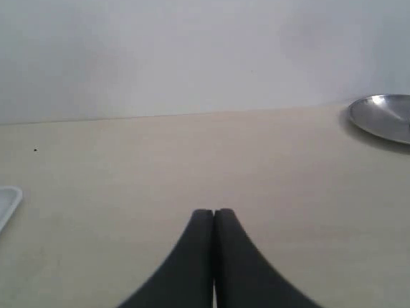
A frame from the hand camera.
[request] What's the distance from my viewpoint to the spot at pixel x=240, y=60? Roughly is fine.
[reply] 24 inches
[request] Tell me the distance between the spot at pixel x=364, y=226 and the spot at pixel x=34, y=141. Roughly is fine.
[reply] 21 inches
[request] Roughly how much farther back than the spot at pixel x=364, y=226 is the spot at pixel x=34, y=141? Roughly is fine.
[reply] 8 inches
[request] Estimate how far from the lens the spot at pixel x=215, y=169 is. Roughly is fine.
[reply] 20 inches
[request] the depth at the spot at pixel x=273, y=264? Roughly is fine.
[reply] 14 inches
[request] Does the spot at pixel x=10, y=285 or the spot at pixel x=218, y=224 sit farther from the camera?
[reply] the spot at pixel x=10, y=285
